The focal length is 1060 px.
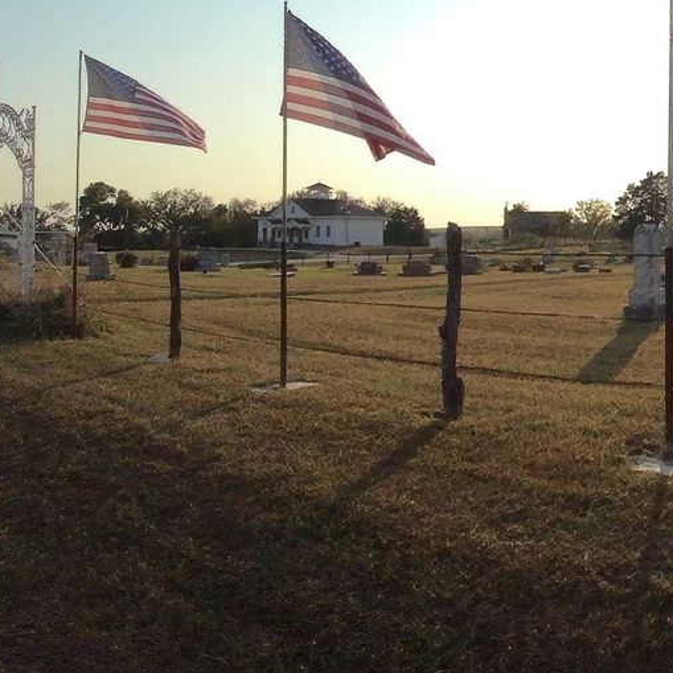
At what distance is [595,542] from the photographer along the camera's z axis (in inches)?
258

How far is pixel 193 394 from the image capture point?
39.8 feet

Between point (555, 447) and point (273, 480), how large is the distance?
7.42ft

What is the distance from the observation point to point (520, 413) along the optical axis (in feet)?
32.6

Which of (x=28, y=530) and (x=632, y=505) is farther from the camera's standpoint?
(x=28, y=530)

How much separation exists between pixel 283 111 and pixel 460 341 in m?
5.93

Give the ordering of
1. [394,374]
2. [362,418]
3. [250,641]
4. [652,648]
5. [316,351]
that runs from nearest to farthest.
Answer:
[652,648], [250,641], [362,418], [394,374], [316,351]

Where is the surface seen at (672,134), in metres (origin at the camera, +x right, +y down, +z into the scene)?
(3.67, -2.19, 11.17)

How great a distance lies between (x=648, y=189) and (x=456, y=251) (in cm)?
6768

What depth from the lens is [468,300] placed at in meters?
25.2

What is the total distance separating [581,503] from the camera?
7.23 m

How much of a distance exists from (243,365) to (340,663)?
8277 mm

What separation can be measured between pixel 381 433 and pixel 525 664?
162 inches

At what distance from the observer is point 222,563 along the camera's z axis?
7.58 metres

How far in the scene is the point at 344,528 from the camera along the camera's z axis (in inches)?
295

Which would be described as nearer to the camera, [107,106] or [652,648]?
[652,648]

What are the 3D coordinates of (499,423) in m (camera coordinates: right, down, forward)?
(1.45, 0.77, 9.46)

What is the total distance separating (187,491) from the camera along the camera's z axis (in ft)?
29.3

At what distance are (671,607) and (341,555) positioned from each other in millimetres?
2234

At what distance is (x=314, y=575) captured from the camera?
704 cm

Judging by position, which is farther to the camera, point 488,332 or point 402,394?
point 488,332

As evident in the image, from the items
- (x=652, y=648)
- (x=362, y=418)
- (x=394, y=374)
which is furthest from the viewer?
(x=394, y=374)

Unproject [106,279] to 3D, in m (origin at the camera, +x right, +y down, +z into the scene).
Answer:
(-7.18, -1.84, 34.18)
